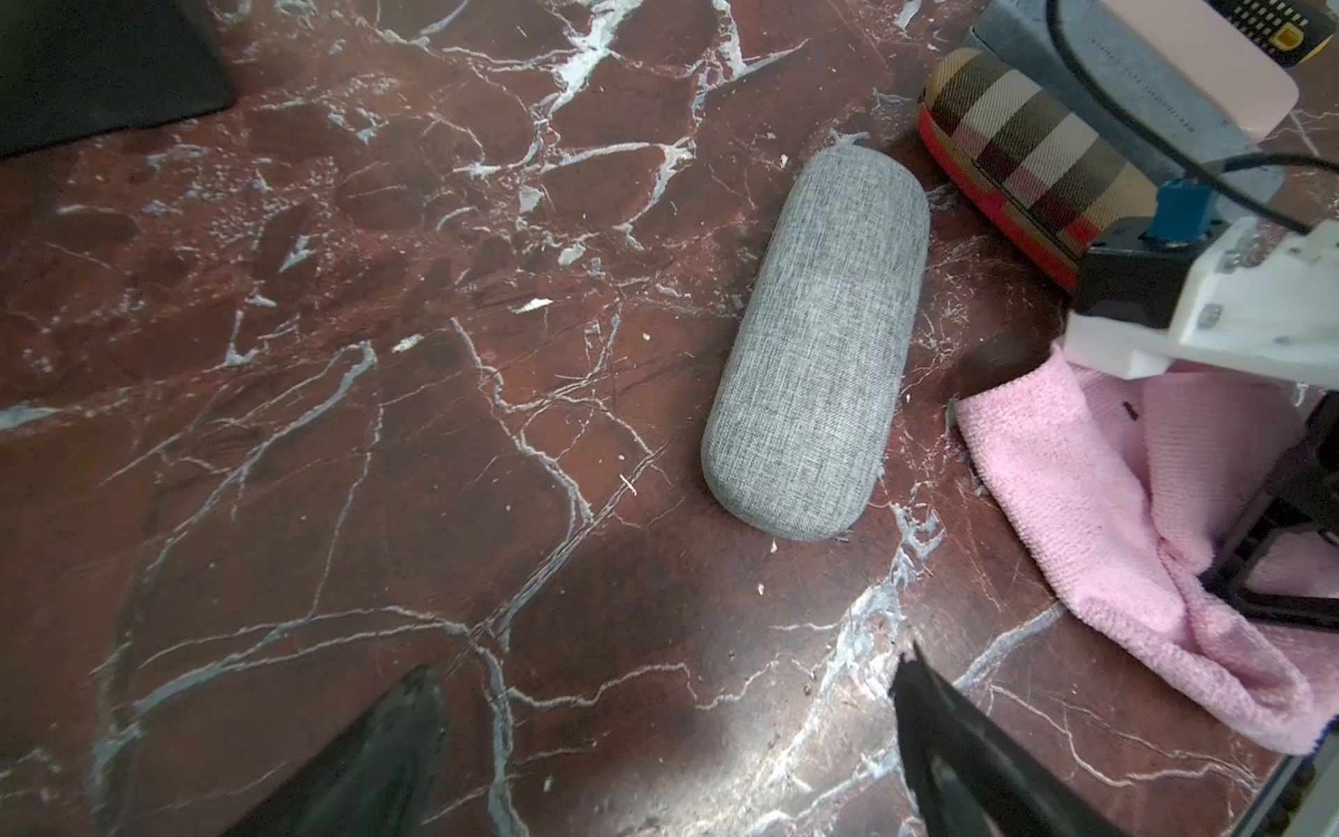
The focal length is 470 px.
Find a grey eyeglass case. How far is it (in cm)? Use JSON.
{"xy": [811, 385], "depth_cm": 16.3}
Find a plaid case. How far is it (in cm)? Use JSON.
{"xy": [1034, 167], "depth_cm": 21.0}
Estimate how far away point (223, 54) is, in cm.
20.7
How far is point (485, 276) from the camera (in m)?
0.194
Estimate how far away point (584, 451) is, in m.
0.179
